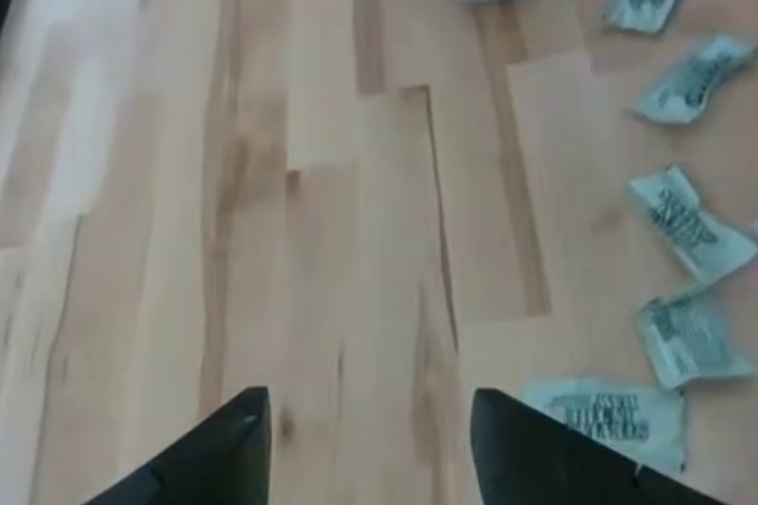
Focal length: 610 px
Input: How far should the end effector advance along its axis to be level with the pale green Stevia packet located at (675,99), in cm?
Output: Approximately 22 cm.
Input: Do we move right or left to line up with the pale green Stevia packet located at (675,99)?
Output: Going by the photo, right.
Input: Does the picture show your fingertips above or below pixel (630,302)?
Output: In the picture, the fingertips are below pixel (630,302).
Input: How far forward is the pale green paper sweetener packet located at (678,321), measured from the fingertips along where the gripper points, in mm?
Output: The pale green paper sweetener packet located at (678,321): 138 mm.
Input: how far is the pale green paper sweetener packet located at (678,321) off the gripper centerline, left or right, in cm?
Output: 14 cm to the right or so.
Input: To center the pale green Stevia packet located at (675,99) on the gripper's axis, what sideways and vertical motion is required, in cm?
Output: To line the gripper up with the pale green Stevia packet located at (675,99) in its own frame, it should move 17 cm to the right and 5 cm up.
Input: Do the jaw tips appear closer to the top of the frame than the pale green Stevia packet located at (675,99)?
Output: No.
